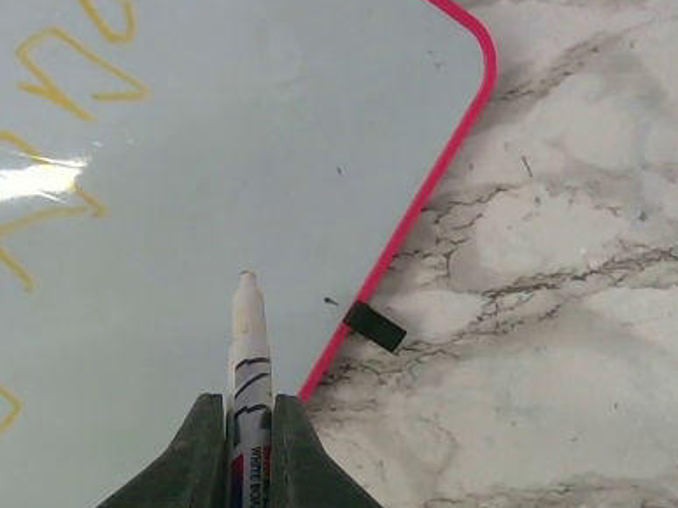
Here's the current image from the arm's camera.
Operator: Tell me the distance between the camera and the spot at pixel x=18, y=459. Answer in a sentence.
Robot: The depth is 314 mm.
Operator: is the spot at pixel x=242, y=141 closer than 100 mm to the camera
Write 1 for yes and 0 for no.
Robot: 0
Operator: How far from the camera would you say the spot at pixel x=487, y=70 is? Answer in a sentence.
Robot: It's roughly 322 mm from the lens.
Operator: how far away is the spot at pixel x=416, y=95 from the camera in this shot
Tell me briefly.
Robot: 318 mm, roughly.
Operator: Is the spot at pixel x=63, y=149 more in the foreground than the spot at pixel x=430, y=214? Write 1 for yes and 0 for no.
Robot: 1
